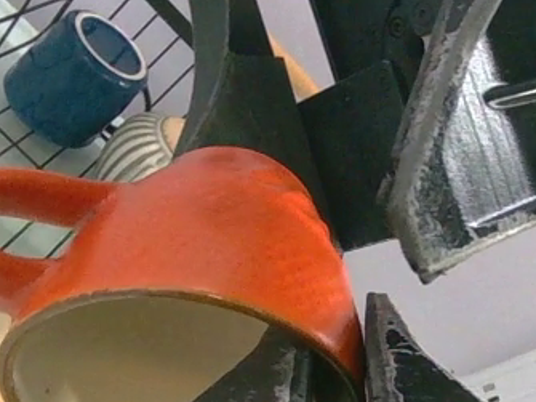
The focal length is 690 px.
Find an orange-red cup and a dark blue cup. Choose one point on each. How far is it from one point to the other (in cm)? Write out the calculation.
Orange-red cup: pixel (199, 261), depth ≈ 10.7 cm
Dark blue cup: pixel (76, 77), depth ≈ 54.8 cm
Difference in the image plane ≈ 23.4 cm
Depth difference = 54.8 - 10.7 = 44.1 cm
Straight-line distance = √(difference in the image plane² + depth difference²) = √(23.4² + 44.1²) = 49.9 cm
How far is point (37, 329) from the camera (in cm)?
11.5
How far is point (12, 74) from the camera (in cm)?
56.6
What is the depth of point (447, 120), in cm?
11.8
